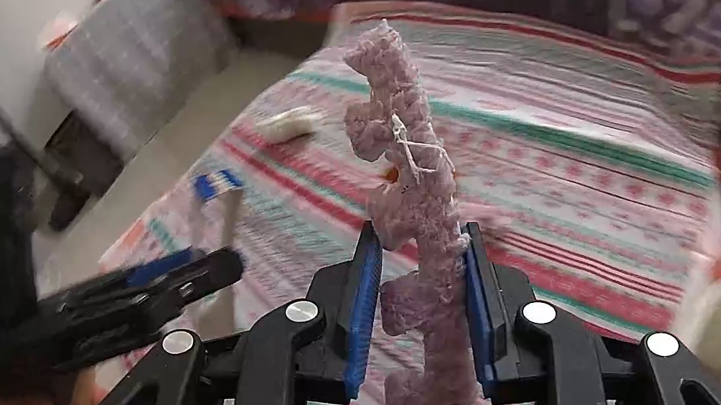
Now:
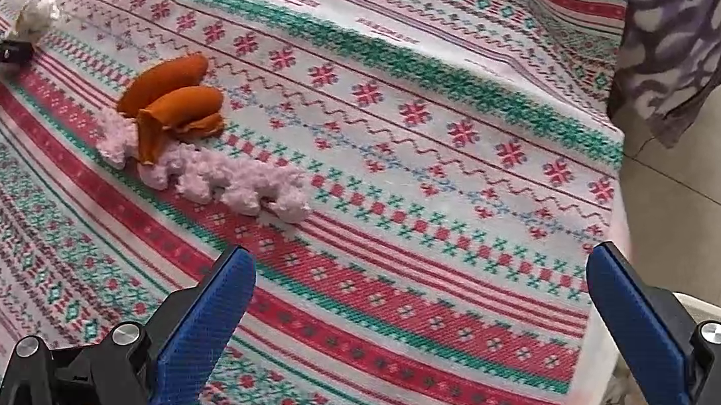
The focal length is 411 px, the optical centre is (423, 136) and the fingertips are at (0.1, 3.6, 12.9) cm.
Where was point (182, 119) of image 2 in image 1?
[429, 183]
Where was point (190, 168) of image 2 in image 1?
[436, 211]
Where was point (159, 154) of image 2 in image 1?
[413, 205]
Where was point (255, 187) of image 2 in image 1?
[478, 219]
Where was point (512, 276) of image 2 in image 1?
[634, 264]
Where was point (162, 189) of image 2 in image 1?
[415, 226]
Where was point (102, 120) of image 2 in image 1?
[367, 187]
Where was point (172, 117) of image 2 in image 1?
[423, 182]
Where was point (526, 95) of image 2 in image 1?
[646, 152]
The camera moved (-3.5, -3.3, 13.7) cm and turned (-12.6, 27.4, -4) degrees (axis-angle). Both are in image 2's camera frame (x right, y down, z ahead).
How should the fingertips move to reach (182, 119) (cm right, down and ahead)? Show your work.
Match in image 1: (429, 183)
Lens distortion: too large to triangulate
Depth: about 19.3 cm
Right of the camera: about -13.0 cm
Down from the camera: about -0.9 cm
Offset = (right, down, depth) - fingertips = (-13.0, -0.9, 19.3) - (0.1, 3.6, 12.9) = (-13.1, -4.5, 6.4) cm
Between the fingers? no
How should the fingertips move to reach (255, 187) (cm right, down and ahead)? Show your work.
Match in image 1: (478, 219)
Lens distortion: small
With the camera's turn undone = (478, 219) rotated by (12.6, -27.4, 4) degrees = (272, 124)
Disparity in y = 124 - 187 = -63 px
Pixels from centre = 124 - 136 = -12 px
Depth = (focal length * move down - pixels from centre * move ahead) / disparity = (411 * (-3.3) - (-12) * 13.7) / (-63) = (-1356.3 - (-164.4)) / (-63) = -1191.9 / (-63) = 18.9 cm
Right of the camera: about -8.3 cm
Down from the camera: about 2.5 cm
Offset = (right, down, depth) - fingertips = (-8.3, 2.5, 18.9) - (0.1, 3.6, 12.9) = (-8.4, -1.1, 6.0) cm
Between the fingers? no
